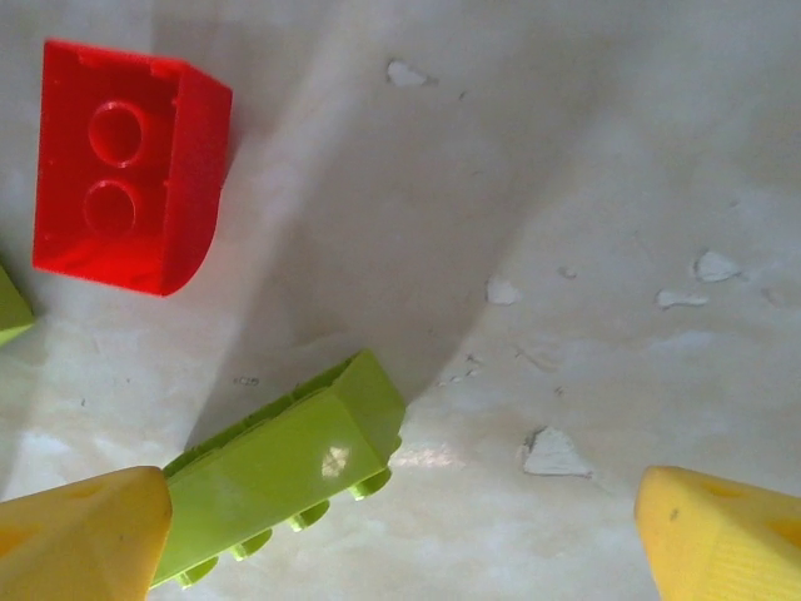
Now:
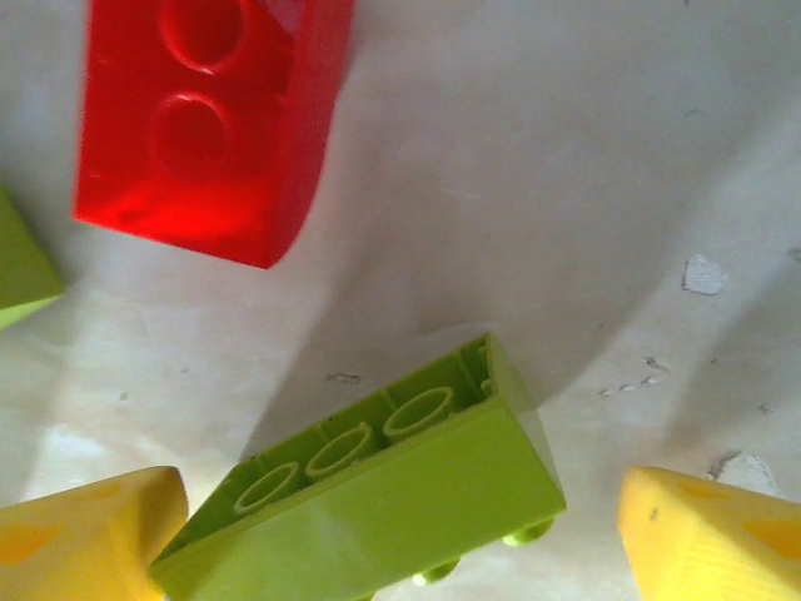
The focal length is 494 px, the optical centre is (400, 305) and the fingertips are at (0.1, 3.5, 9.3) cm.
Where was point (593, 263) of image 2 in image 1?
[420, 285]
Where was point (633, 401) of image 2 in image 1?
[461, 389]
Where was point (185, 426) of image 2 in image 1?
[130, 424]
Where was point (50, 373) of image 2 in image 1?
[27, 388]
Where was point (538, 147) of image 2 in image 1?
[373, 201]
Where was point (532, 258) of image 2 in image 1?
[375, 283]
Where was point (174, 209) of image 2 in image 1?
[104, 259]
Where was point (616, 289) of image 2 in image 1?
[439, 304]
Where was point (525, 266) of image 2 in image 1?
[371, 289]
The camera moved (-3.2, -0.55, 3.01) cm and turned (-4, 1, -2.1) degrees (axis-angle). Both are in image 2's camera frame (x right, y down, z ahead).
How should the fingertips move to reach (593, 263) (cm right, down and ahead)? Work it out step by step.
Match in image 1: (420, 285)
Lens distortion: small
Corrected for the turn = (420, 285) rotated by (4, -1, 2.1) degrees = (413, 251)
Shift in x = 413 − 593 = -180 px
Pixels from centre = 413 − 400 = 13 px
Depth = (focal length × move right − pixels from centre × move ahead) ÷ shift = (494 × (-3.2) − 13 × 3.01) ÷ (-180) = (-1580.8 − 39.13) ÷ (-180) = -1619.93 ÷ (-180) = 9.0 cm
Right of the camera = (x − centre x) × depth ÷ focal length = (593 − 400) × 9.0 ÷ 494 = 3.5 cm
Down from the camera = (y − centre y) × depth ÷ focal length = (263 − 305) × 9.0 ÷ 494 = -0.8 cm
Offset = (right, down, depth) − fingertips = (3.5, -0.8, 9.0) − (0.1, 3.5, 9.3) = (3.4, -4.3, -0.3) cm
Is that point where the fingertips would close? no
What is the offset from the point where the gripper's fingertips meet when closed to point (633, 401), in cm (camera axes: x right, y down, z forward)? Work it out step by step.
Match in image 1: (461, 389)
Lens distortion: small
Corrected for the turn = (461, 389) rotated by (4, -1, 2.1) degrees = (449, 356)
Shift in x = 449 − 633 = -184 px
Pixels from centre = 449 − 400 = 49 px
Depth = (focal length × move right − pixels from centre × move ahead) ÷ shift = (494 × (-3.2) − 49 × 3.01) ÷ (-184) = (-1580.8 − 147.49) ÷ (-184) = -1728.29 ÷ (-184) = 9.4 cm
Right of the camera = (x − centre x) × depth ÷ focal length = (633 − 400) × 9.4 ÷ 494 = 4.4 cm
Down from the camera = (y − centre y) × depth ÷ focal length = (401 − 305) × 9.4 ÷ 494 = 1.8 cm
Offset = (right, down, depth) − fingertips = (4.4, 1.8, 9.4) − (0.1, 3.5, 9.3) = (4.3, -1.7, 0.1) cm
Is that point where the fingertips would close? maybe
